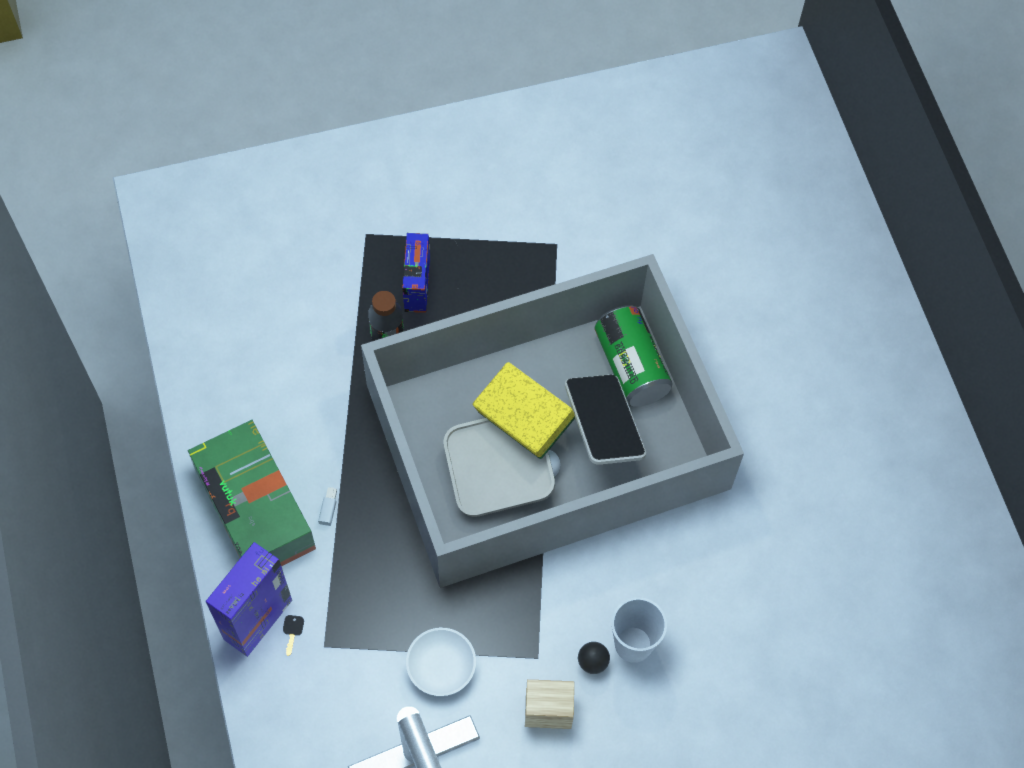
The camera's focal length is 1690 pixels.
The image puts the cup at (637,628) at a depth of 212 cm.
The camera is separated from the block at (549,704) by 202 cm.
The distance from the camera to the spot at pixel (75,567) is 223 cm.
